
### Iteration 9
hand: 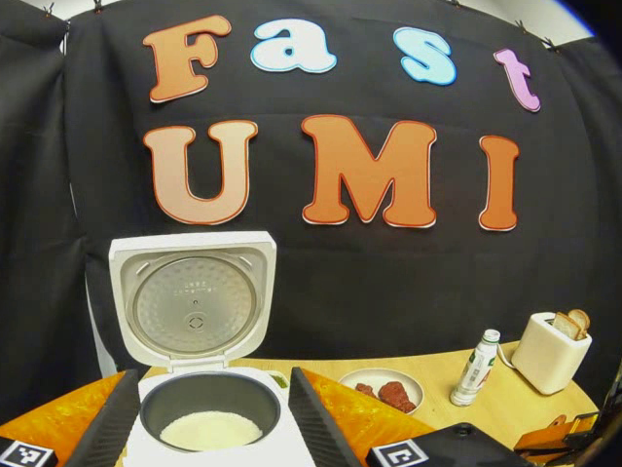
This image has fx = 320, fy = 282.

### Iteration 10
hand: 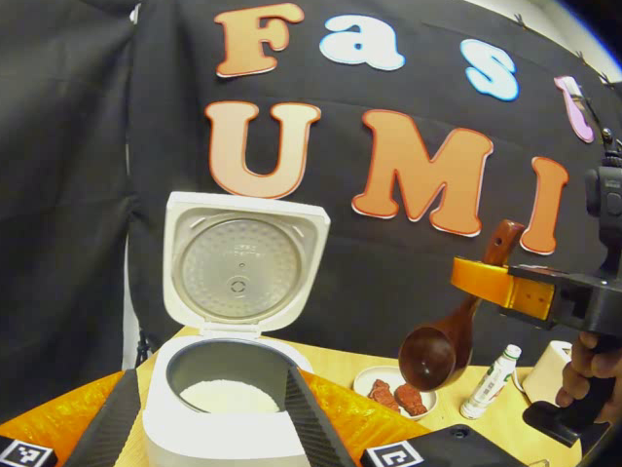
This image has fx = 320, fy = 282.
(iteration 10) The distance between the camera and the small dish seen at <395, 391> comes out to 583 millimeters.

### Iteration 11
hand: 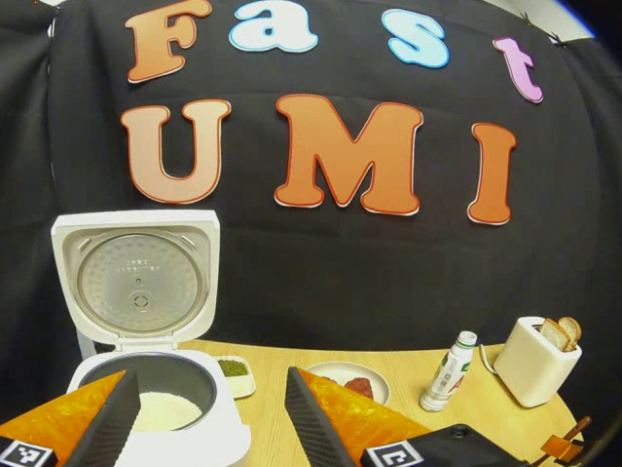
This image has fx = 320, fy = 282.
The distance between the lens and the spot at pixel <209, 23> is 645 millimeters.
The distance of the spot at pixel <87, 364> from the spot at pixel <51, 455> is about 443 millimeters.

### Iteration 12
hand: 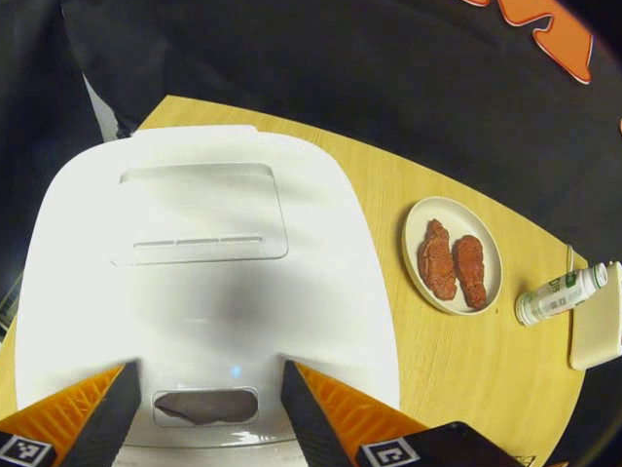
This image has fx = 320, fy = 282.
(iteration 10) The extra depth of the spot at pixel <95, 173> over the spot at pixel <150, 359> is 152 millimeters.

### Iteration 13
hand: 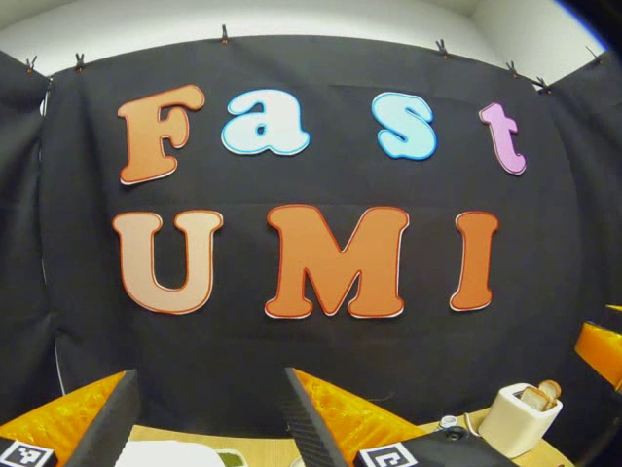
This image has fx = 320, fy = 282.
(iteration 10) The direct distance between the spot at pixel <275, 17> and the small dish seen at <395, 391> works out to 1157 millimeters.
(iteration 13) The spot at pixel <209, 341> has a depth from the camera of 727 millimeters.
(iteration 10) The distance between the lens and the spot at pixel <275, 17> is 740 millimeters.
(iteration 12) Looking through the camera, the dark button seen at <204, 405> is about 131 millimeters away.
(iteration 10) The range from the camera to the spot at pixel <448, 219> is 736 millimeters.
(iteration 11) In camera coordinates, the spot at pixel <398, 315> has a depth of 756 millimeters.
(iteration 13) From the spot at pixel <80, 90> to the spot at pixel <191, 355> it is 1052 millimeters.
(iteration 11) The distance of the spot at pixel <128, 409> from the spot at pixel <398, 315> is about 738 millimeters.
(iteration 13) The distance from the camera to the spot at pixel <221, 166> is 758 millimeters.
